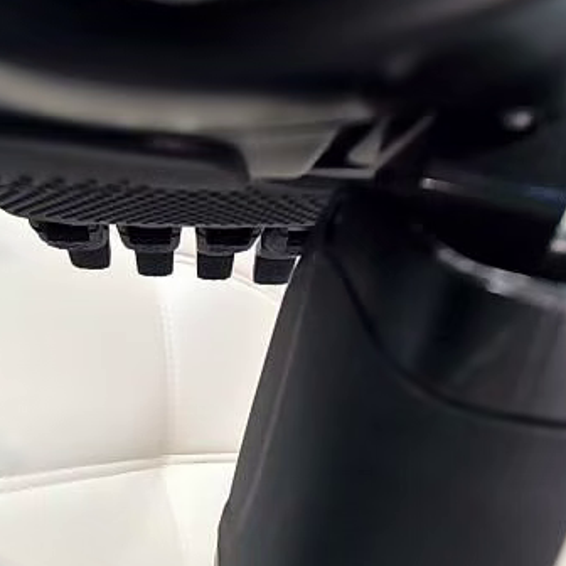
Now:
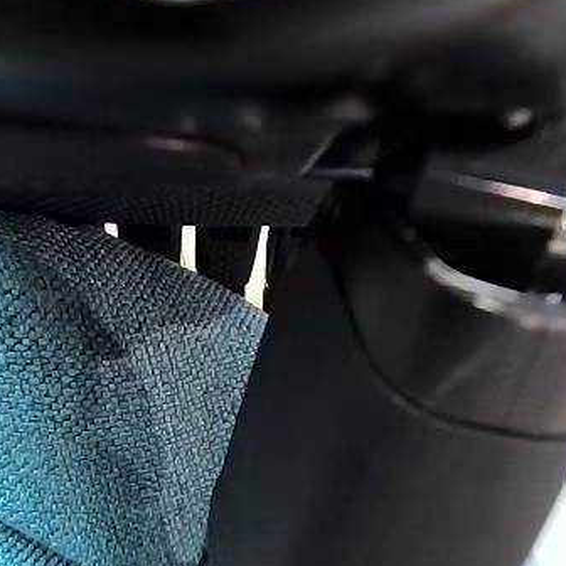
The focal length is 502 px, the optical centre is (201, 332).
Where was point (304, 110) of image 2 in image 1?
on the gripper
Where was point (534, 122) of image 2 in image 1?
on the gripper
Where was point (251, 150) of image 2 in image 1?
on the gripper
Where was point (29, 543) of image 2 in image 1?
out of view
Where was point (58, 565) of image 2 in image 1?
out of view
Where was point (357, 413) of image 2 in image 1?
on the gripper
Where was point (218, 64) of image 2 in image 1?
on the gripper
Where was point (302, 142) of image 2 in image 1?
on the gripper
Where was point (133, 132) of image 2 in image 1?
on the gripper
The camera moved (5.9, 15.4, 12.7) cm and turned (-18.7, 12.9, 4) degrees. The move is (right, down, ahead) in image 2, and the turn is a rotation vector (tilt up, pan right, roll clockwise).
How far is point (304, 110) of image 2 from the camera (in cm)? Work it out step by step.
Match in image 1: it moves with the camera, so can't triangulate
Estimated depth ≈ 4.8 cm
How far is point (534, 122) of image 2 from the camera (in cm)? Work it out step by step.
Match in image 1: it moves with the camera, so can't triangulate
Estimated depth ≈ 4.9 cm
